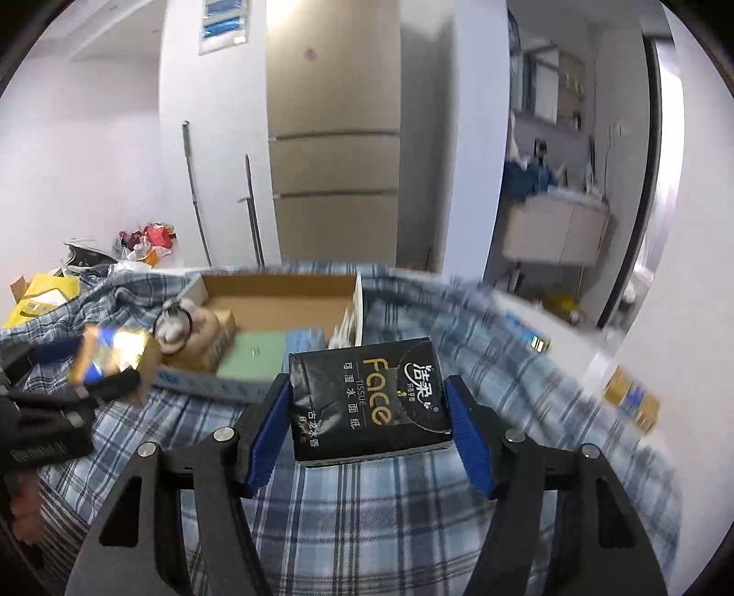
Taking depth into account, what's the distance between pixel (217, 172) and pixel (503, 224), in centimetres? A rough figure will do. My estimate is 166 centimetres.
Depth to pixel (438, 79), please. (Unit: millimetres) 1060 millimetres, roughly.
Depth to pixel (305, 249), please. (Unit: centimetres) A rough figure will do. 120 centimetres.
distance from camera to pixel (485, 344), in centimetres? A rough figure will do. 27 centimetres or so.
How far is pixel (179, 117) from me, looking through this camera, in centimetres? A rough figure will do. Around 115 centimetres.
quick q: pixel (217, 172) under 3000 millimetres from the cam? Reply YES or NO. YES
